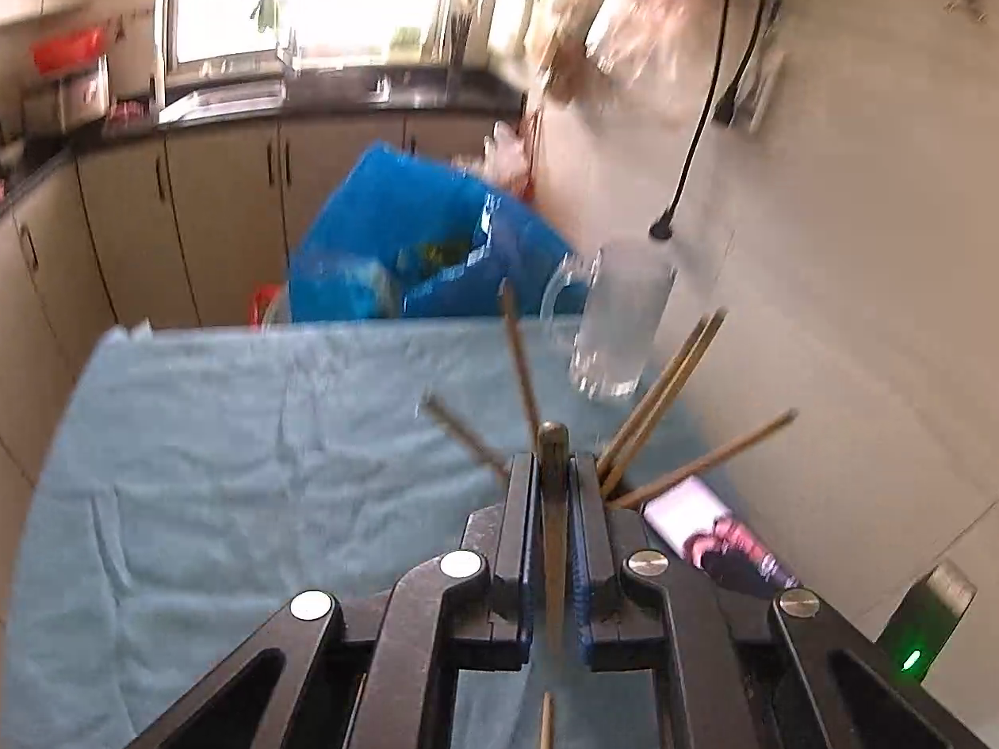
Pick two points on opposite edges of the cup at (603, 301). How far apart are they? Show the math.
True size ≈ 17.0 cm
Opposite edges: (576, 388), (624, 239)
Size in pixels = sqrt((624 - 576)^2 + (388 - 239)^2) = 157 px
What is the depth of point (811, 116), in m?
0.442
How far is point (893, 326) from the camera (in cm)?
38.7
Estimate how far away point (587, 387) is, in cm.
53.6
